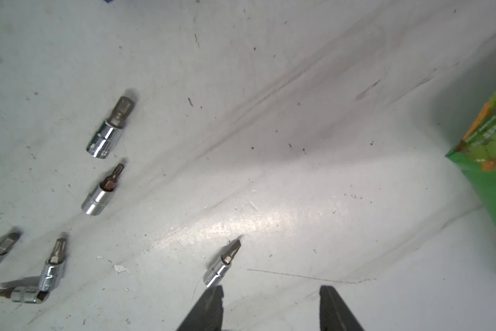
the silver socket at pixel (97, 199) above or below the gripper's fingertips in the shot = above
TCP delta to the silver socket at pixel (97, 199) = left: 11.1cm, up: 1.0cm and forward: 5.6cm
